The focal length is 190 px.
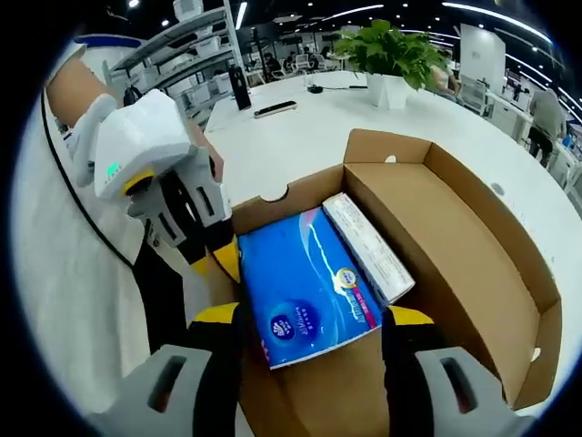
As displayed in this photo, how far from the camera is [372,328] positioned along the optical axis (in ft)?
0.386

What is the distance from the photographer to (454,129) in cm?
40.4

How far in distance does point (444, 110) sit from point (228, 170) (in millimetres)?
798

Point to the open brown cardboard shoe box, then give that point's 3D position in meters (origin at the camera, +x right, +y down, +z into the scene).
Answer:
(455,246), at (0.126, 0.020, 0.124)

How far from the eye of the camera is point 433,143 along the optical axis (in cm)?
21.1

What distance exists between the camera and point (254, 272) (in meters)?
0.159

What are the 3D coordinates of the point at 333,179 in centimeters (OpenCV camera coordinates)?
(2.8, -4.3, 18.9)

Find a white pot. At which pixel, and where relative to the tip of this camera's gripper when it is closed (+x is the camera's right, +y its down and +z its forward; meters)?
(388, 93), offset (0.250, -0.458, 0.331)

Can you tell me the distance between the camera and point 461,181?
7.28 inches

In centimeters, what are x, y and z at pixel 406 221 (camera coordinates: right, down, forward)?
(7.8, -0.1, 13.3)

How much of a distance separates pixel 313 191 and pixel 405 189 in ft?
0.303

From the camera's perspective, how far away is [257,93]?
3.022ft

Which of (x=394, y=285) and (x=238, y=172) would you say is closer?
(x=394, y=285)

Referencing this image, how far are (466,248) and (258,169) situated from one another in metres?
0.356

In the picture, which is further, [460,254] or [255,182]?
[255,182]

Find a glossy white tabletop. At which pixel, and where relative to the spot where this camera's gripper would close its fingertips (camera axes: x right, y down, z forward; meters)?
(300,127), offset (-0.023, -0.304, 0.335)

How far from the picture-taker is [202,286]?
0.727 feet

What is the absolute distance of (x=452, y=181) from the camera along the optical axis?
0.648 feet

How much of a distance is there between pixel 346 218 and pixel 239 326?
0.126 m

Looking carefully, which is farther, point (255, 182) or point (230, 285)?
point (255, 182)
